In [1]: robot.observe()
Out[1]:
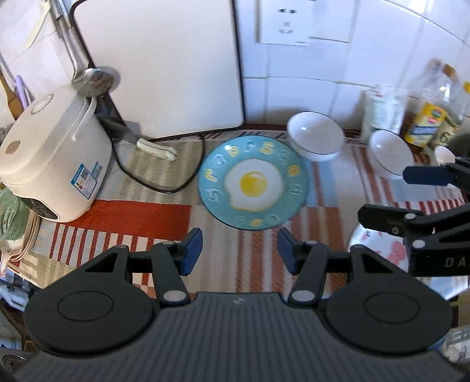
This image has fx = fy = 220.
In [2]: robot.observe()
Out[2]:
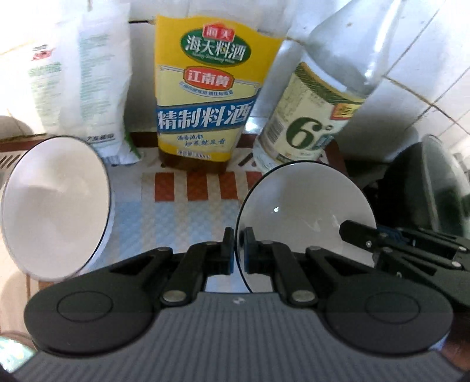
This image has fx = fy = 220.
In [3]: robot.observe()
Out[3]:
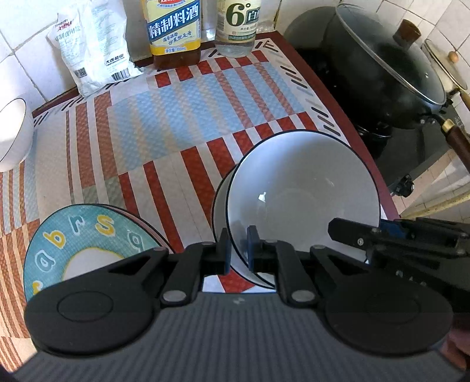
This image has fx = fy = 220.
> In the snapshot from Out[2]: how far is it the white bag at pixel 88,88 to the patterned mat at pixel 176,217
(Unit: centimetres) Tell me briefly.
Just about 14.6 cm.
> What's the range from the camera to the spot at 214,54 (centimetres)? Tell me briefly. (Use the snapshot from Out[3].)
Depth: 31.6 cm.
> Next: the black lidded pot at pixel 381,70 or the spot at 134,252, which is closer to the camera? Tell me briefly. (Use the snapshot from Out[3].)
Closer: the spot at 134,252
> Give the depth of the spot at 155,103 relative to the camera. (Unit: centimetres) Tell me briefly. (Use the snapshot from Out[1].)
Approximately 40.6 cm.
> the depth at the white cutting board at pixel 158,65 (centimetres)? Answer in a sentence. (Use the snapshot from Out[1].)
It's roughly 33.4 cm from the lens.
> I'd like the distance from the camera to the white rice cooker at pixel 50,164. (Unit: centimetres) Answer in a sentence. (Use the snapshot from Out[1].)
The depth is 26.7 cm.
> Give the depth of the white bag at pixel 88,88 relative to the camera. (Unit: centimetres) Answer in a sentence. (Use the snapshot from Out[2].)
It's about 13.8 cm away.
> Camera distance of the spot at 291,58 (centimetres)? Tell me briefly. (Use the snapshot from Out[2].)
Around 17.4 cm.
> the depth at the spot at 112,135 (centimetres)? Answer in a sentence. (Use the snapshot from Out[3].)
That's 25.0 cm.
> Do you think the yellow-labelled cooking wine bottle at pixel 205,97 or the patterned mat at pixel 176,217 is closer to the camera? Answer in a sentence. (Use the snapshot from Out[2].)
The yellow-labelled cooking wine bottle is in front.
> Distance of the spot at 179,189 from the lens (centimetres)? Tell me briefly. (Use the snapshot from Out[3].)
23.8 cm from the camera.
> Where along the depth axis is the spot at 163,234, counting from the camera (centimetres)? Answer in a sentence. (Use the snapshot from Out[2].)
The depth is 19.4 cm.
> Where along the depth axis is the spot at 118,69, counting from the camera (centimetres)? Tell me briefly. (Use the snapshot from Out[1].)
Depth: 32.4 cm.
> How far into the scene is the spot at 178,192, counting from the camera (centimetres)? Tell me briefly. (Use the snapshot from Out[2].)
21.5 cm, roughly.
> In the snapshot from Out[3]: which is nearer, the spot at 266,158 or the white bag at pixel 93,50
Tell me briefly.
Should be the spot at 266,158.
